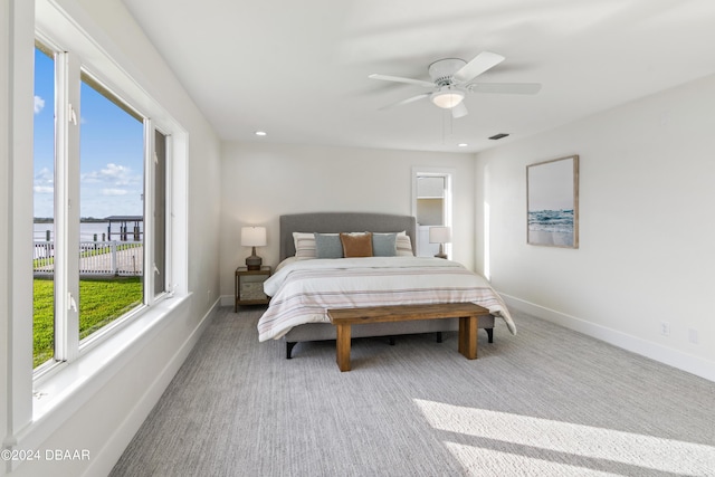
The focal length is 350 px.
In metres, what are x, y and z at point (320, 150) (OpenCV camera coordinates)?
(-0.57, -1.35, 5.34)

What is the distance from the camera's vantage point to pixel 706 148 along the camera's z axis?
276 cm

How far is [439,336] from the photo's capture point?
3.52m

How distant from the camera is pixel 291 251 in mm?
5117

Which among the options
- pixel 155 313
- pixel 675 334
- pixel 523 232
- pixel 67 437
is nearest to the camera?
pixel 67 437

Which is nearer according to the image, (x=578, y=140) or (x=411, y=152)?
(x=578, y=140)

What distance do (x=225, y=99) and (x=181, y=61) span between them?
2.61ft

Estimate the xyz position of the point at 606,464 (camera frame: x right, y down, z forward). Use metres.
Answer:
(1.23, 1.12, 1.73)

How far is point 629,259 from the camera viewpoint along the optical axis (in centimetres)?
336

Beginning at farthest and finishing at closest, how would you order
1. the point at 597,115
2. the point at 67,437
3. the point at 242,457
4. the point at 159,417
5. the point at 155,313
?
the point at 597,115 > the point at 155,313 > the point at 159,417 > the point at 242,457 > the point at 67,437

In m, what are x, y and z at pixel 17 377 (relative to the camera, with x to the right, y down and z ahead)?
(-1.04, 0.42, 1.07)

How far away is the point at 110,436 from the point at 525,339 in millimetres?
3524

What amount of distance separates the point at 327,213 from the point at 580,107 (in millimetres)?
3370

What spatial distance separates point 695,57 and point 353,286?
10.0 feet

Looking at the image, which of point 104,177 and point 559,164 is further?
point 559,164

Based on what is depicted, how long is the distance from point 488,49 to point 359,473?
8.55 ft

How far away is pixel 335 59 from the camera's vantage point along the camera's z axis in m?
2.49

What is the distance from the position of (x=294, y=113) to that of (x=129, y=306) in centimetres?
241

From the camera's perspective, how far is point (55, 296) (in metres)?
1.58

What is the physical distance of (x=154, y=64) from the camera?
233 centimetres

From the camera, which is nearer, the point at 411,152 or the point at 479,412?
the point at 479,412

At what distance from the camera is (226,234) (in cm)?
508

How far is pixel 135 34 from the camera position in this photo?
203 cm
